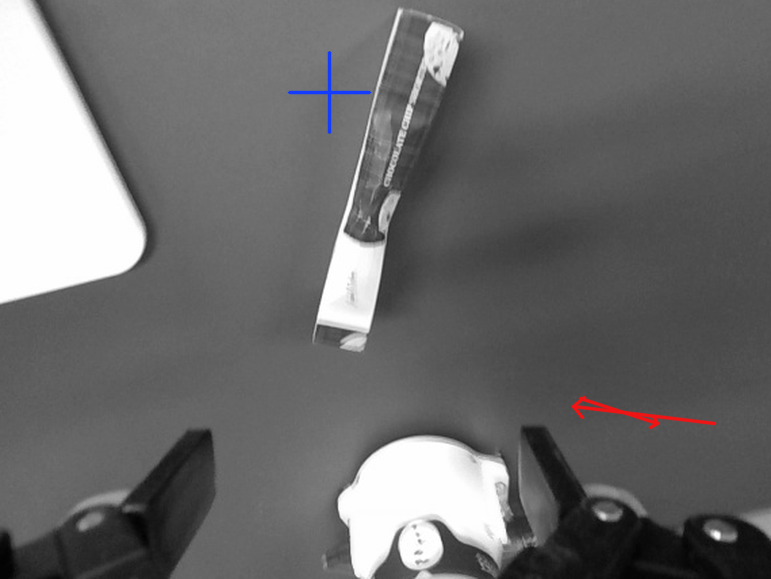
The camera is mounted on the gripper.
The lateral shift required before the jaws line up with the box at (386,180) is 3 millimeters to the right.
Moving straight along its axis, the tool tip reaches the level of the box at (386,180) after 217 millimeters.
